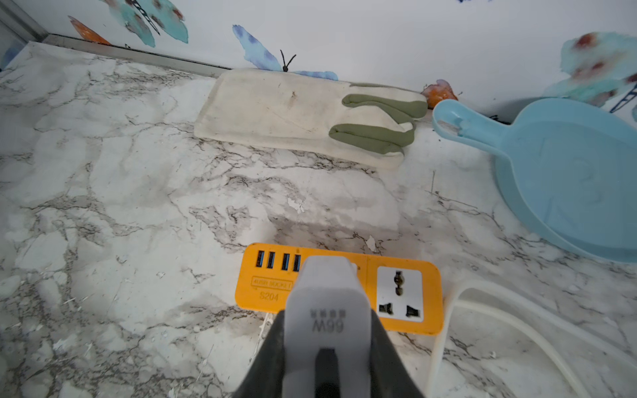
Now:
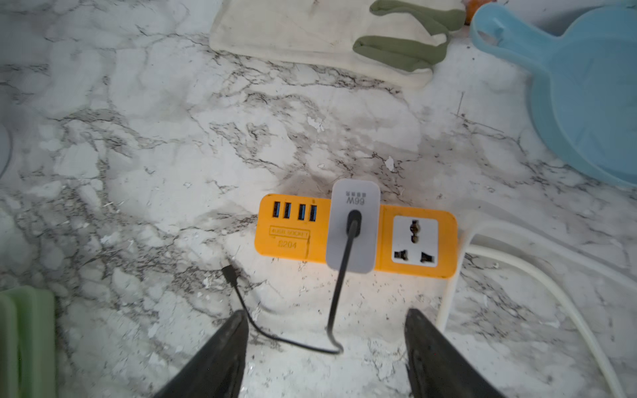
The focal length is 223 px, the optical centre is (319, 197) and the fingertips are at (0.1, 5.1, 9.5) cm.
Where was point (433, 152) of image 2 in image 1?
[413, 230]
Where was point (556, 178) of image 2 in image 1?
[535, 253]
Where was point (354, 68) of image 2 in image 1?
[331, 152]
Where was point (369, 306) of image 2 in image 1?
out of view
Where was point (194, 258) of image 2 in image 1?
[160, 363]
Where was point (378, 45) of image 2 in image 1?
[352, 132]
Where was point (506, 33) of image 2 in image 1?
[464, 123]
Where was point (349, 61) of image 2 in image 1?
[326, 146]
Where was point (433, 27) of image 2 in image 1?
[399, 117]
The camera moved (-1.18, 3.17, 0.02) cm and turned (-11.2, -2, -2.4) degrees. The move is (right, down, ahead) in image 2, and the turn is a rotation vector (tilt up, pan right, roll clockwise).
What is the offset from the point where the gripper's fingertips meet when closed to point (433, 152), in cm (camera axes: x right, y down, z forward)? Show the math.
Same point in image 1: (413, 230)
Lens distortion: small, but non-square pixels can throw off triangulation
Estimated depth ≈ 21.2 cm
Right of the camera ≈ 10.8 cm
Down from the camera ≈ -4.0 cm
From the fingertips = (right, down, depth) - fingertips = (10.8, -4.0, 21.2) - (0.1, 5.1, 9.5) = (10.7, -9.1, 11.7) cm
Would the fingertips close on that exact spot? no
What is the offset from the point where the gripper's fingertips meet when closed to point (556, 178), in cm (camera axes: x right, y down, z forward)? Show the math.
Same point in image 1: (535, 253)
Lens distortion: small, but non-square pixels can throw off triangulation
Estimated depth ≈ 19.9 cm
Right of the camera = (x - centre x) * depth / focal length = (556 - 319) * 19.9 / 223 = 21.1 cm
Down from the camera = (y - centre y) * depth / focal length = (178 - 197) * 19.9 / 223 = -1.7 cm
From the fingertips = (right, down, depth) - fingertips = (21.1, -1.7, 19.9) - (0.1, 5.1, 9.5) = (21.0, -6.8, 10.4) cm
Would the fingertips close on that exact spot? no
